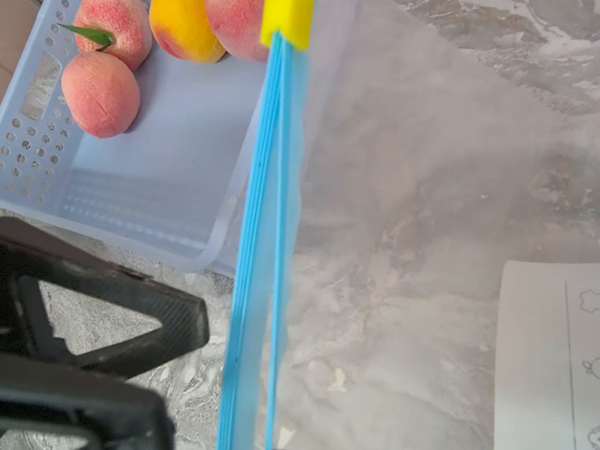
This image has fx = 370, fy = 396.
Take the pale blue basket at (146,189) as the reference point: in the frame, is the peach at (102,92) up or down from it?

up

Would a finger opening of 0.042 metres be wide enough for the peach? Answer yes or no.

no

